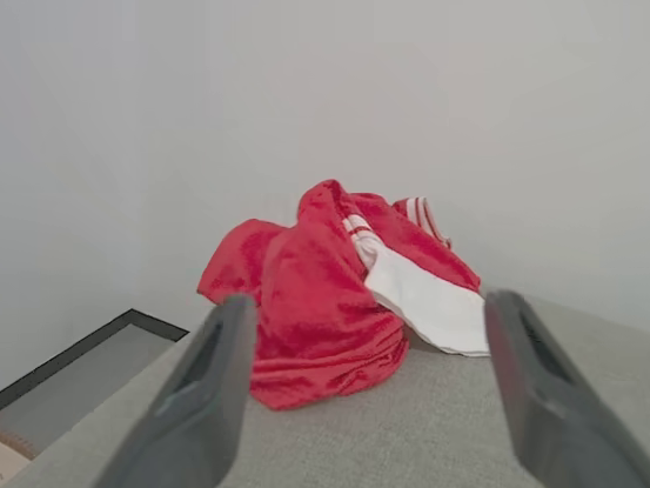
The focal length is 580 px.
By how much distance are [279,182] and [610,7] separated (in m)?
0.46

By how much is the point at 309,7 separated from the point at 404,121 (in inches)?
7.05

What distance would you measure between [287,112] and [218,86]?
0.12m

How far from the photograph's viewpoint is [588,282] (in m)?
0.63

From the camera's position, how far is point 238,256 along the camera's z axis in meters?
0.46

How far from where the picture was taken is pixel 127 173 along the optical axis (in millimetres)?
952

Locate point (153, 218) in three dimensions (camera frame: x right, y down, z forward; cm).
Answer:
(-27.6, -4.3, 95.2)

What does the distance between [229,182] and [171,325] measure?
1.074 feet

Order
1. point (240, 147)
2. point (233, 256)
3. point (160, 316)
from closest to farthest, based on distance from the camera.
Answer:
point (233, 256)
point (240, 147)
point (160, 316)

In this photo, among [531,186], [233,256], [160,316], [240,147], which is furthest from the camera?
[160,316]

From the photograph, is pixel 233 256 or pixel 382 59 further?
pixel 382 59

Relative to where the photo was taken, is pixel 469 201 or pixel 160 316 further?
pixel 160 316

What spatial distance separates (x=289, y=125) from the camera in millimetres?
751

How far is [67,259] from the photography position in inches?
35.85

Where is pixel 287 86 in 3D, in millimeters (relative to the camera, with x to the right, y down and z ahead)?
(-48, -201, 733)

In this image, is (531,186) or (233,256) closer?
(233,256)

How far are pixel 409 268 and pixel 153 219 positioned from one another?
636 millimetres

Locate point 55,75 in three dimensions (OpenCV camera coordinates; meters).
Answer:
(-0.361, -0.227, 0.789)

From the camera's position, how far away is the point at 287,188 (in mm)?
789

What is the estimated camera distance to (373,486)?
309mm

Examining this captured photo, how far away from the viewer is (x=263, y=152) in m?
0.79

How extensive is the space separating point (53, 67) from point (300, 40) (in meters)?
0.34

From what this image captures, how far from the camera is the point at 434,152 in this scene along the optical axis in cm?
66.2
